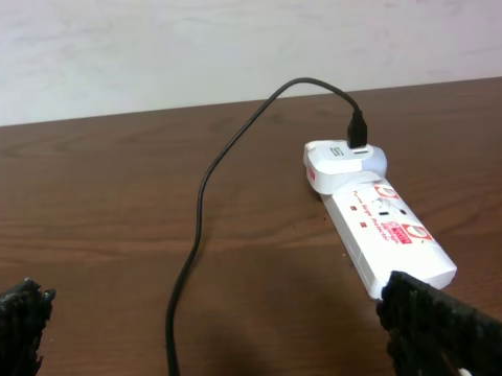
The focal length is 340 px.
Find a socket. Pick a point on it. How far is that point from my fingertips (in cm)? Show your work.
Where the fingertips would meet: at (203, 311), depth: about 9.5 cm
Socket: at (383, 226), depth: about 28.3 cm
Ahead = object depth - fingertip depth = 28.3 - 9.5 = 18.8 cm
Right of the fingertips: about 15.1 cm
Down from the fingertips: about -0.2 cm
Total distance = sqrt(ahead^2 + right^2 + down^2) = sqrt(18.8^2 + 15.1^2 + (-0.2)^2) = 24.1 cm
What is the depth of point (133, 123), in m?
0.568
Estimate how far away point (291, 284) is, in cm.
27.6
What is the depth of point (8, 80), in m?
0.571
